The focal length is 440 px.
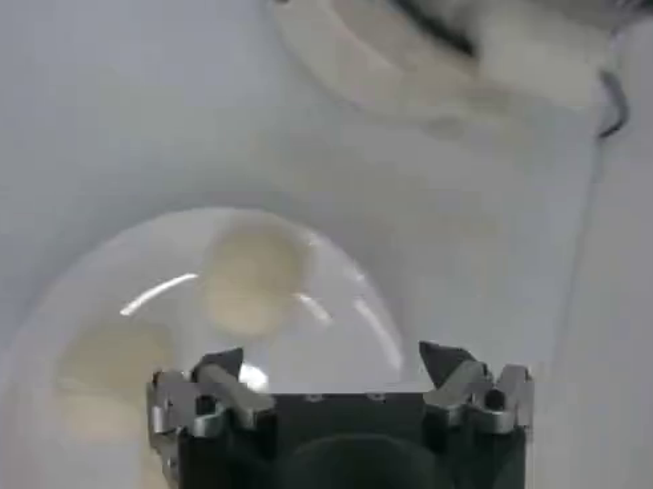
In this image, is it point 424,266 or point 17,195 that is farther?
point 424,266

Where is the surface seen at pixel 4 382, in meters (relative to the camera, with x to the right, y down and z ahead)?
(-0.221, 0.094, 0.286)

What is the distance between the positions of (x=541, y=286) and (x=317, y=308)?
0.268m

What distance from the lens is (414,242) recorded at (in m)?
0.423

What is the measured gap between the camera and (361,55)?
31.9 centimetres

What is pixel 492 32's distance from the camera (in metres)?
0.223

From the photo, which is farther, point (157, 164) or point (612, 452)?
point (612, 452)

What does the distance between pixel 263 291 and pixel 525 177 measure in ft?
1.031

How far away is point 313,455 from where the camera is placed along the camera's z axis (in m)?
0.107

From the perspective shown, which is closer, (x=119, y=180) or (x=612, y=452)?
(x=119, y=180)

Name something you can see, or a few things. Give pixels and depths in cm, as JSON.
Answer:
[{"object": "plate", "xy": [351, 287], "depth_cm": 37.1}]

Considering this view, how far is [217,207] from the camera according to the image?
13.14 inches

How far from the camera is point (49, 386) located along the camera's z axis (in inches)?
11.81

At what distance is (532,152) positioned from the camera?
481 mm

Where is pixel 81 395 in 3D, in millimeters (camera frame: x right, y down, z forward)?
(-179, 110, 309)

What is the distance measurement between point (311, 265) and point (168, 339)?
0.421ft

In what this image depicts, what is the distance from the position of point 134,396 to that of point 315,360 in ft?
0.482

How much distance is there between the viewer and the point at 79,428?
308mm
